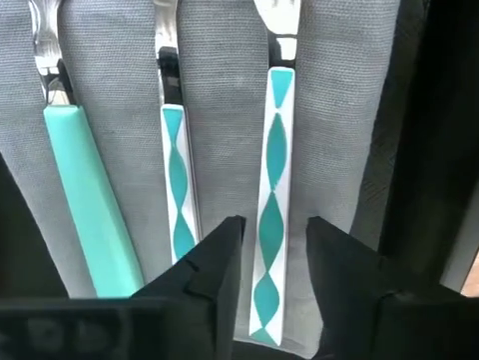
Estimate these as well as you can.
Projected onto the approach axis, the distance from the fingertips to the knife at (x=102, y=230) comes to 0.3 inches.
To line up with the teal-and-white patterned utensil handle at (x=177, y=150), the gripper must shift left.
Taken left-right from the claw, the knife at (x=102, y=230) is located 2.5 inches to the left.
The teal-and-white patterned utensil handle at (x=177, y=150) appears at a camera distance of 4.0 inches.
